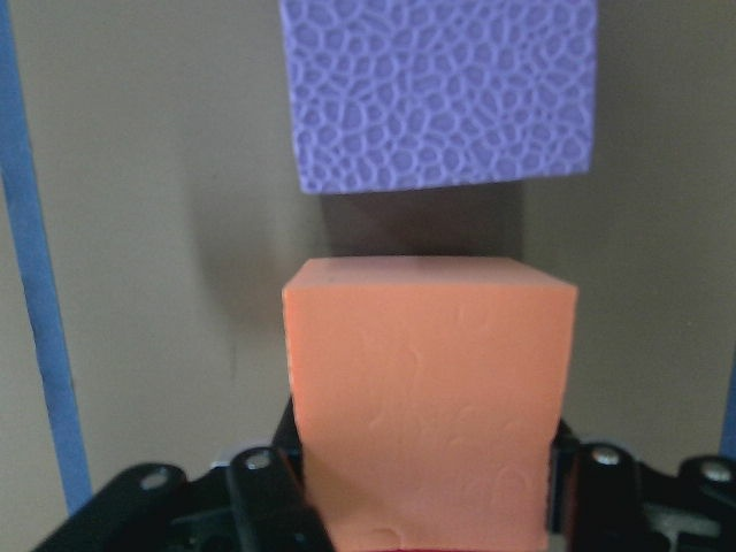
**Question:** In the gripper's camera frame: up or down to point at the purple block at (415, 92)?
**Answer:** Up

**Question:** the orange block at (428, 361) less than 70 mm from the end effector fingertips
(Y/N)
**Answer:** Y

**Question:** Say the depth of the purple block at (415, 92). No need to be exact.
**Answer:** 101 mm

